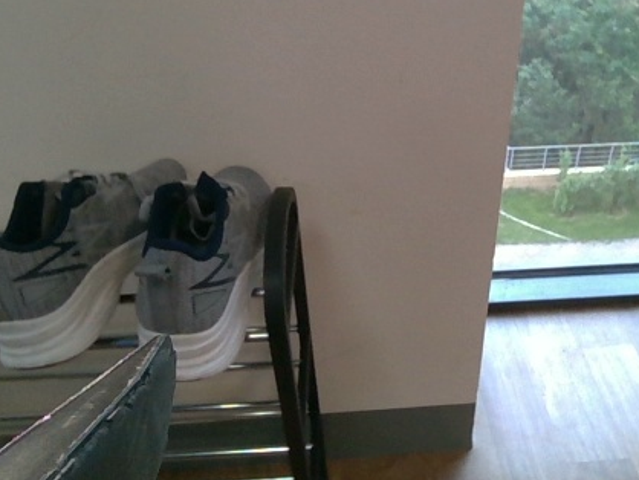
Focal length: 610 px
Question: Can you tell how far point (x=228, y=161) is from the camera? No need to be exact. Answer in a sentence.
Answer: It's 67cm away.

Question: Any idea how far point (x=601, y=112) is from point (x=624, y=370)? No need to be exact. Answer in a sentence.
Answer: They're about 49cm apart.

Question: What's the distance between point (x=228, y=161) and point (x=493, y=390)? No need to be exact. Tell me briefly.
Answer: Best guess: 70cm.

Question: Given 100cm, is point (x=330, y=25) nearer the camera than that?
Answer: Yes.

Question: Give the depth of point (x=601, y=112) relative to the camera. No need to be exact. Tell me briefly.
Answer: Estimated at 104cm.

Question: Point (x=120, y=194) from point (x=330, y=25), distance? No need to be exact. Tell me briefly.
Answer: roughly 25cm

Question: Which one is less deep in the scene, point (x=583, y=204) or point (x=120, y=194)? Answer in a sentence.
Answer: Pretty sure it's point (x=120, y=194).

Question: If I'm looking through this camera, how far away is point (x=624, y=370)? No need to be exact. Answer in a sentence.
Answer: Its depth is about 111cm.

